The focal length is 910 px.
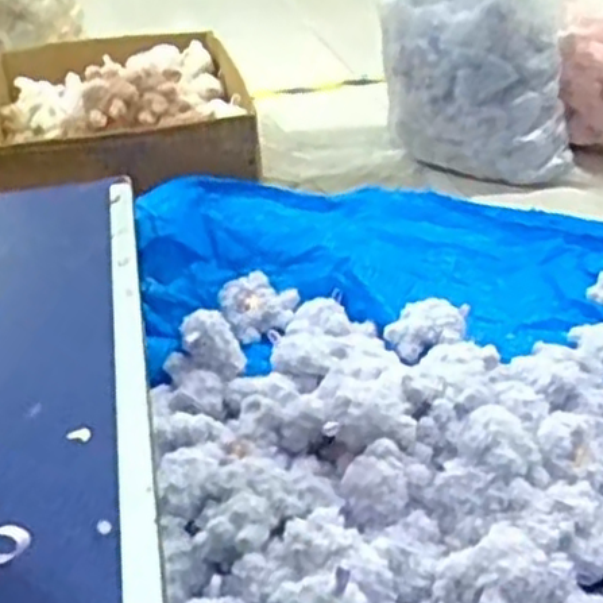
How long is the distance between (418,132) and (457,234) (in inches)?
12.76

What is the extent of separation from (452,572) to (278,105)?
142.4cm

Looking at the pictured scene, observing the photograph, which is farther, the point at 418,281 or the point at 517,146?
the point at 517,146

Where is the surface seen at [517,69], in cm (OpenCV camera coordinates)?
(43.7, -47.1, 178.7)

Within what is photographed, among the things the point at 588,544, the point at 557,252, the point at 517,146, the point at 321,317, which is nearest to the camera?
the point at 588,544

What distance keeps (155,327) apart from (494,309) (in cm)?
56.3

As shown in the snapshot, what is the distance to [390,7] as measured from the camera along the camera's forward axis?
69.75 inches

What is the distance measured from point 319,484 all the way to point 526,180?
103.8 centimetres

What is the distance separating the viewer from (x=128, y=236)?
77.2cm

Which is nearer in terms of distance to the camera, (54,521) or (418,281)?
(54,521)

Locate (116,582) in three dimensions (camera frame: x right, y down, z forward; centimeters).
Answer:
(-9.3, 14.2, 48.0)

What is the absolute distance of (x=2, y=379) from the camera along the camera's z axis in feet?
2.056

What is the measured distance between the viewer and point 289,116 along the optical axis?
2.239 m

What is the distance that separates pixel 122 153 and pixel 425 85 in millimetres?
649

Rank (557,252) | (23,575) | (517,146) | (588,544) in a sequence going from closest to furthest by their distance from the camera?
(23,575)
(588,544)
(557,252)
(517,146)

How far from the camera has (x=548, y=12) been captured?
1.924 m

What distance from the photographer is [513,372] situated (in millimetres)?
1296

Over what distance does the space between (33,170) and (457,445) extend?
37.25 inches

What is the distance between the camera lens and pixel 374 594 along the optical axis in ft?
3.407

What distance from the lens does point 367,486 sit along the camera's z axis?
1109 millimetres

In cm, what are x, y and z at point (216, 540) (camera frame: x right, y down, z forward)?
(-9.7, 27.9, 108.9)

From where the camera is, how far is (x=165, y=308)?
145.2 centimetres

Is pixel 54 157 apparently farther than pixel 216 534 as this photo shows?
Yes
